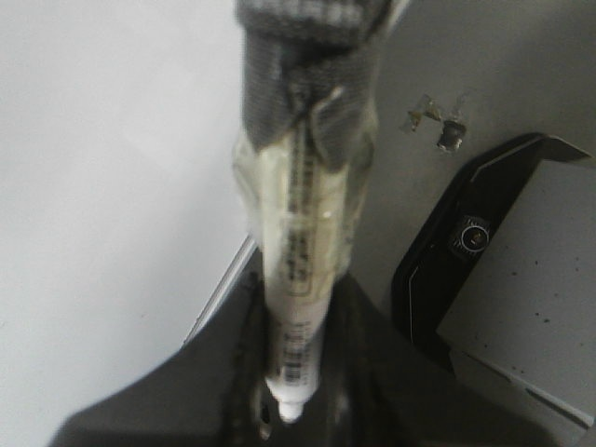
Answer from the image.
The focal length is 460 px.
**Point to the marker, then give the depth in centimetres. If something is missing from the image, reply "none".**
(298, 242), 9.2 cm

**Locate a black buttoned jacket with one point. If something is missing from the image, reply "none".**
none

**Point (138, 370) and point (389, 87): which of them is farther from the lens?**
point (389, 87)

